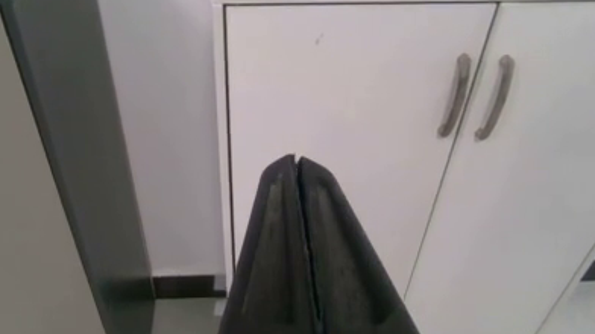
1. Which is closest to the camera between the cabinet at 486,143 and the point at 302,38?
the point at 302,38
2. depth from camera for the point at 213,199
998 mm
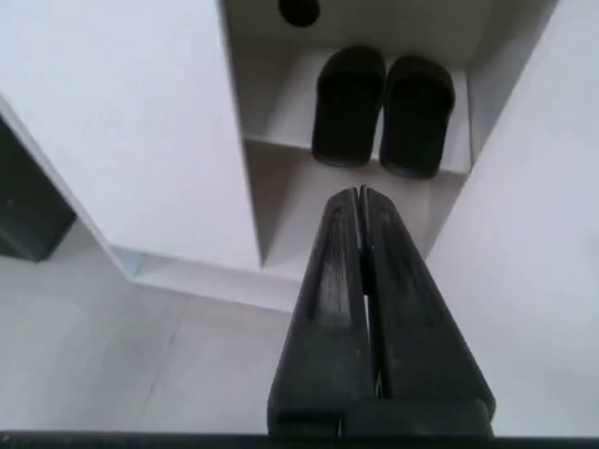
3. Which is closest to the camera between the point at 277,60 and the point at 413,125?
the point at 413,125
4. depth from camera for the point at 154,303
879 mm
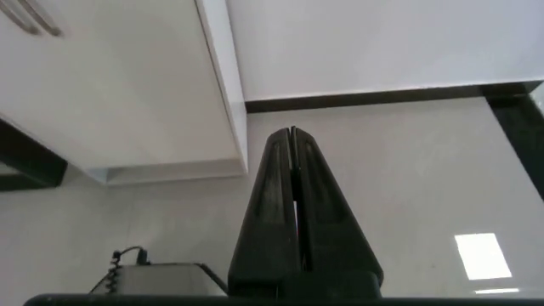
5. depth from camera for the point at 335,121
1123 mm
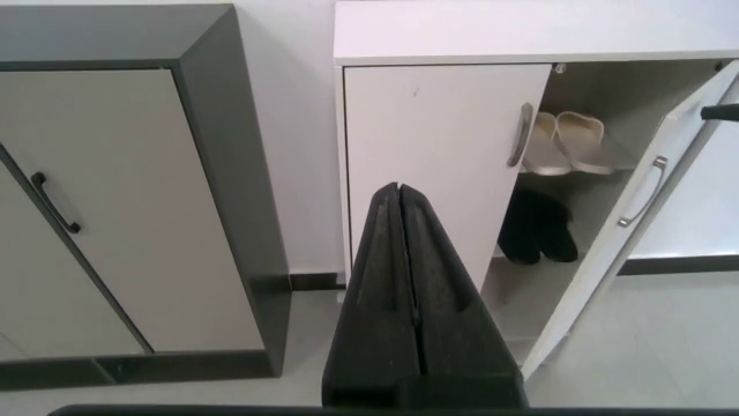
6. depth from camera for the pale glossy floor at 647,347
1062 mm
